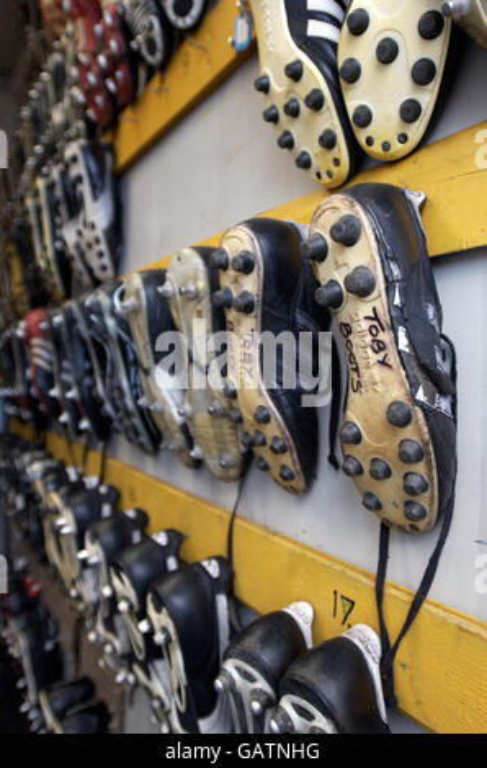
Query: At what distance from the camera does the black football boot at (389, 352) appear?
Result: 513 mm
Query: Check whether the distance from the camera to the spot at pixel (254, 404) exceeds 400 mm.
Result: Yes
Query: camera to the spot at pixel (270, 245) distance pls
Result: 622 mm
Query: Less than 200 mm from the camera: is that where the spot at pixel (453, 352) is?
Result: No
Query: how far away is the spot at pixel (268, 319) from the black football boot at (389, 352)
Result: 157 mm
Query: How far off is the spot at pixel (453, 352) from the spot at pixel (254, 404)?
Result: 206 mm
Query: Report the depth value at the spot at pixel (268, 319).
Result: 636 mm
